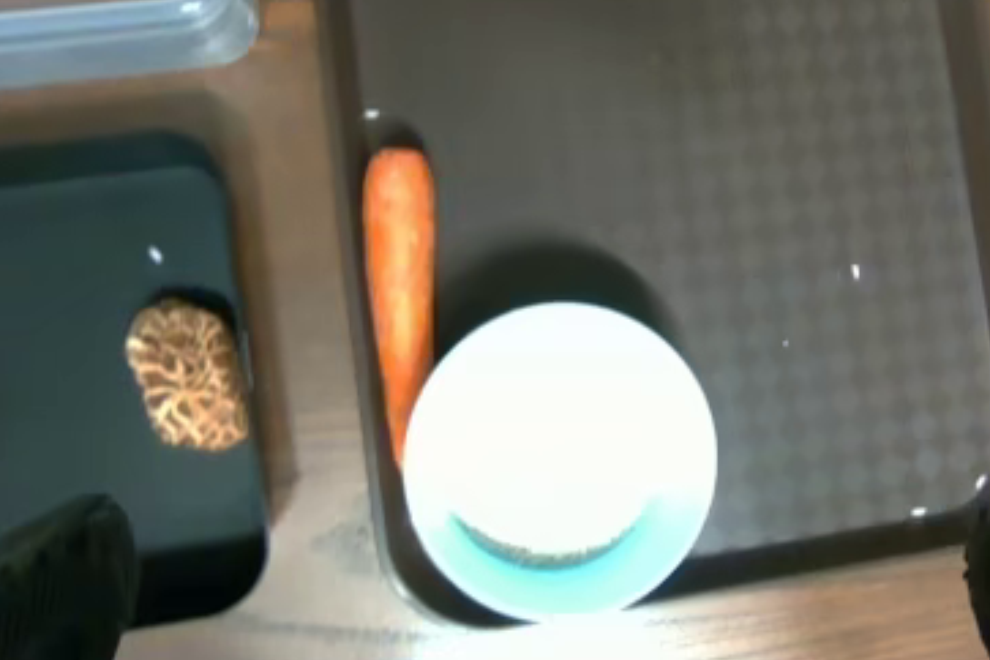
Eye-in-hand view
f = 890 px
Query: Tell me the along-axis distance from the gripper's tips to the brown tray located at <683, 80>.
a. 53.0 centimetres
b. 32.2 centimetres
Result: b
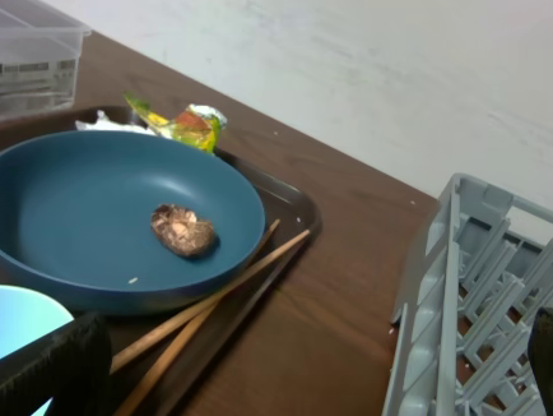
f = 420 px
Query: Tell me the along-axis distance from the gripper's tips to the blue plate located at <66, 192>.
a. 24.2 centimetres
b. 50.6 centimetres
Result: a
